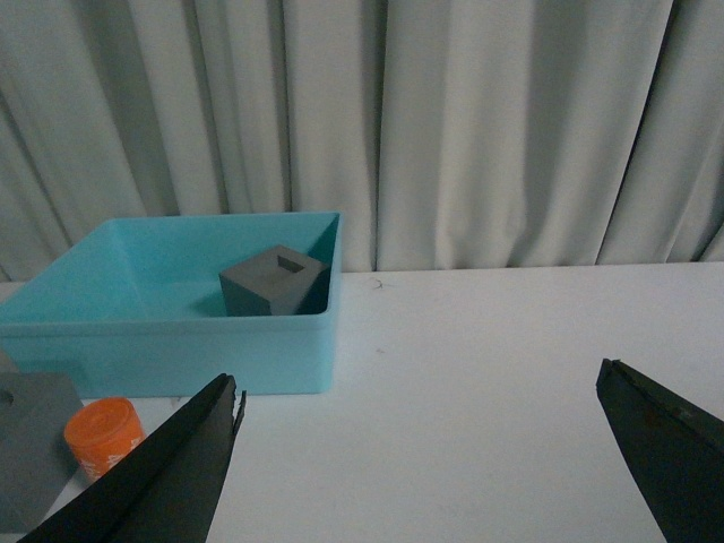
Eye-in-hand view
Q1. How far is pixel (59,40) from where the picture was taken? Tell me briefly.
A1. About 483 millimeters.

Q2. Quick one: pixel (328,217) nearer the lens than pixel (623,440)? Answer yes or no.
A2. No.

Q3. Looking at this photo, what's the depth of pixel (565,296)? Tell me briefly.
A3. Approximately 588 millimeters.

